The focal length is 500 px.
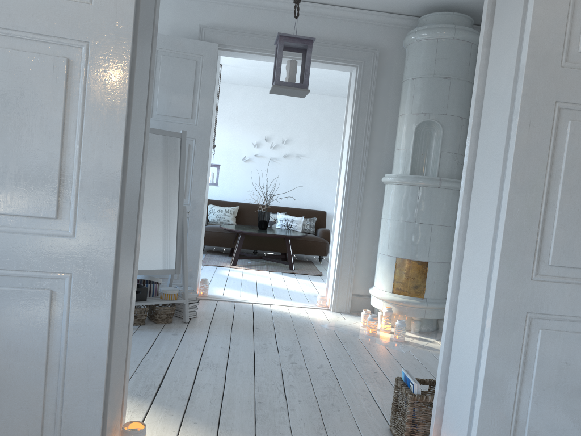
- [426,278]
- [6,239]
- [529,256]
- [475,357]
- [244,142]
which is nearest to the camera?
[6,239]

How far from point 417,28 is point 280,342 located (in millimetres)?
2868

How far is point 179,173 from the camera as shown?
3.98m

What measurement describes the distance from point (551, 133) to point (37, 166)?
1661 mm

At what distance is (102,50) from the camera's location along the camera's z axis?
1549 mm

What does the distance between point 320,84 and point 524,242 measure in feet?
21.6

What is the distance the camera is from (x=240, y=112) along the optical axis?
8.56m

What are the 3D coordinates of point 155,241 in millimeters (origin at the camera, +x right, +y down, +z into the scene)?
(-1038, 110, 3859)

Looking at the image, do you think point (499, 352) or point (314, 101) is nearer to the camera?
point (499, 352)

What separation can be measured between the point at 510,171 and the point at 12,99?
5.22 ft

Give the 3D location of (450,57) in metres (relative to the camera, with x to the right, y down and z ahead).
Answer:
(1.33, -1.42, 4.19)

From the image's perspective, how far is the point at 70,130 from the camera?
156 centimetres

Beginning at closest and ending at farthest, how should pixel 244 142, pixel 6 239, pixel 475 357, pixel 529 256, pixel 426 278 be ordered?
pixel 6 239
pixel 529 256
pixel 475 357
pixel 426 278
pixel 244 142

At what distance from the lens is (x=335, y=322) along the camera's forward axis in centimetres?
442

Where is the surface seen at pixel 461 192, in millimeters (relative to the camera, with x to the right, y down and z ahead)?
(702, -144, 2063)

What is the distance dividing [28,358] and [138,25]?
1122mm

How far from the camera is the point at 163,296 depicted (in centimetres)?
386

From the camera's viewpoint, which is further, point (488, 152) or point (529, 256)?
point (488, 152)

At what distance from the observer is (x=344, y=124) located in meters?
5.00

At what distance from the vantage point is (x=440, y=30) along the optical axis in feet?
13.7

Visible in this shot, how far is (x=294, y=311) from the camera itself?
4653mm

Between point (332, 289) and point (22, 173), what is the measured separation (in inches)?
142

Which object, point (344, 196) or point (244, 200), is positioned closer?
point (344, 196)
